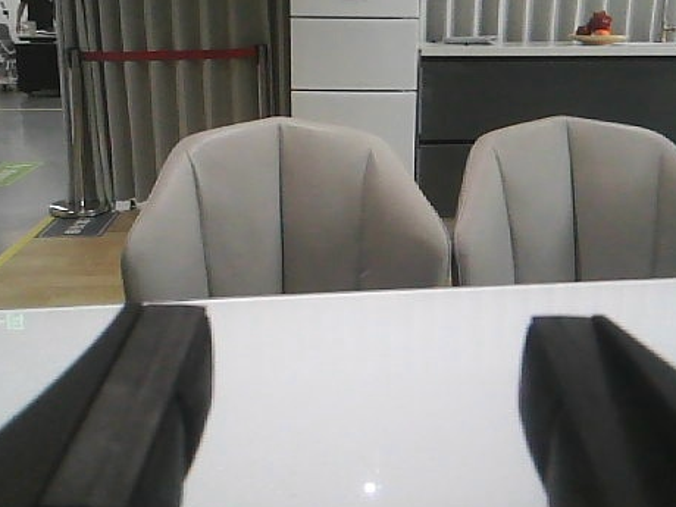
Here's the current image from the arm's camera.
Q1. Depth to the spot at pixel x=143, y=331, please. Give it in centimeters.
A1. 11.1 centimeters

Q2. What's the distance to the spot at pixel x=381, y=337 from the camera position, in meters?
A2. 0.779 meters

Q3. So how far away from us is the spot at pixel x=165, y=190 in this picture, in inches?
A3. 42.0 inches

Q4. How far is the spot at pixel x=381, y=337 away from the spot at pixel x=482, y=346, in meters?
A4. 0.107 meters

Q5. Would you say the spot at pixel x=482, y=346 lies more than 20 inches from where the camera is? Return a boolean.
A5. True

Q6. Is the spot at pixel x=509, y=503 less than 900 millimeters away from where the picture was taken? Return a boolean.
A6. True

